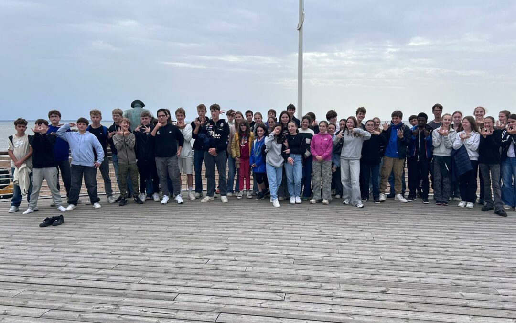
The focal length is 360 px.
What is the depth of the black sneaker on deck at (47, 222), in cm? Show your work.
Opposite edges: (39, 224), (56, 218)
Physical size ≈ 28.9 cm
Size in pixels = √((56 - 39)² + (224 - 218)²) = 18 px
Distance = focal length · physical size / size in pixels = 360 · 28.9 / 18 = 578.0 cm
